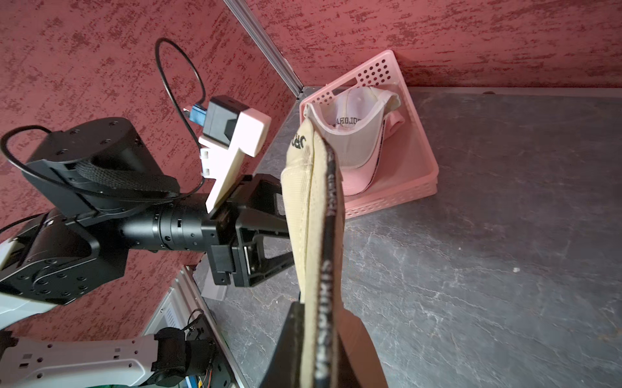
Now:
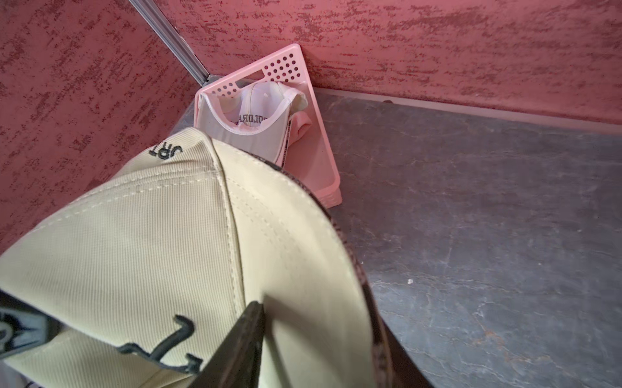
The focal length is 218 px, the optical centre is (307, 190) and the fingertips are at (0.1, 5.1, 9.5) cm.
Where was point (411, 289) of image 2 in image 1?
[517, 277]
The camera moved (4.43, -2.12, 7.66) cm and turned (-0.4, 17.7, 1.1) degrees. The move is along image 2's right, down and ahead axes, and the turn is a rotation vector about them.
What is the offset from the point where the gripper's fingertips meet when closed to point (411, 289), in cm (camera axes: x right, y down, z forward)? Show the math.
Match in image 1: (517, 277)
Lens distortion: small
With the camera's turn undone = (517, 277) rotated by (0.4, -17.7, -1.1) degrees = (415, 256)
Shift in y = 256 − 289 = -33 px
Pixels from centre = 256 − 190 = 66 px
Depth = (focal length × move down − pixels from centre × move ahead) ÷ shift = (218 × (-2.12) − 66 × 7.66) ÷ (-33) = (-462.16 − 505.56) ÷ (-33) = -967.72 ÷ (-33) = 29.3 cm
Right of the camera ≈ 14.1 cm
Down from the camera ≈ 12.5 cm
From the fingertips = (right, down, depth) − fingertips = (14.1, 12.5, 29.3) − (0.1, 5.1, 9.5) = (14.0, 7.4, 19.8) cm
Between the fingers? no
